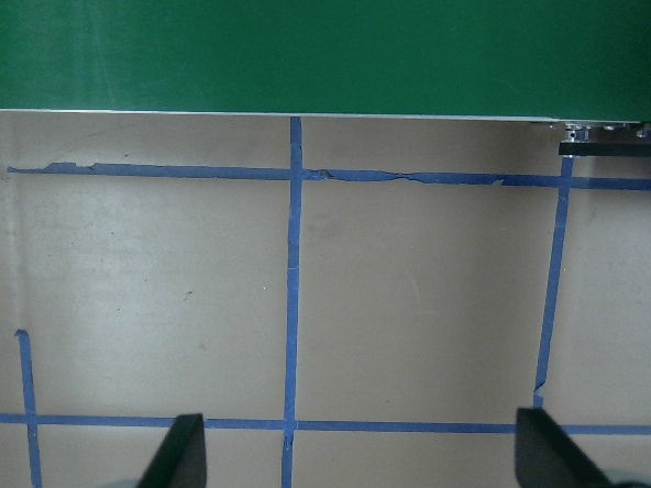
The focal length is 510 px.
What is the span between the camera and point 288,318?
464 mm

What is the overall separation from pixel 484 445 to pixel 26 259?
0.46 meters

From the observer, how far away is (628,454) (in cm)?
49.9

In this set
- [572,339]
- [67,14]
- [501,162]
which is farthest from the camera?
[572,339]

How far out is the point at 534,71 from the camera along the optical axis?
35.6cm

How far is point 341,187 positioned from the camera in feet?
1.45

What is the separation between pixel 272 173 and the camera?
43.7cm

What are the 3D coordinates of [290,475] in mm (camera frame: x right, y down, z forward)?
(-34, 225, 497)

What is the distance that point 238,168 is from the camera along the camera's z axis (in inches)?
17.14

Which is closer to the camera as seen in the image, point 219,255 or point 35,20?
point 35,20

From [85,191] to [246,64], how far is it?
0.19 m

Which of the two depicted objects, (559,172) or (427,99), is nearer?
(427,99)

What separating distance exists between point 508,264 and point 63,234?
0.40 meters

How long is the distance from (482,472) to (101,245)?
41.7cm

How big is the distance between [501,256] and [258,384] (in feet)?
0.82

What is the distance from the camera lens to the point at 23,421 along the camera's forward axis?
480mm

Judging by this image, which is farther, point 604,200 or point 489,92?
point 604,200

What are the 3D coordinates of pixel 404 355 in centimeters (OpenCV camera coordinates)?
(7.3, 10.3, 47.4)

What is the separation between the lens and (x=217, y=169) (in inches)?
17.13

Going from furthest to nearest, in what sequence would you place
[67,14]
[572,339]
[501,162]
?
1. [572,339]
2. [501,162]
3. [67,14]

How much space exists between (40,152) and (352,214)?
0.27 m

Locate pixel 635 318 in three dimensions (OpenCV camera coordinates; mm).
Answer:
(286, 68, 470)

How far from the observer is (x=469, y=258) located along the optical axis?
0.46 metres
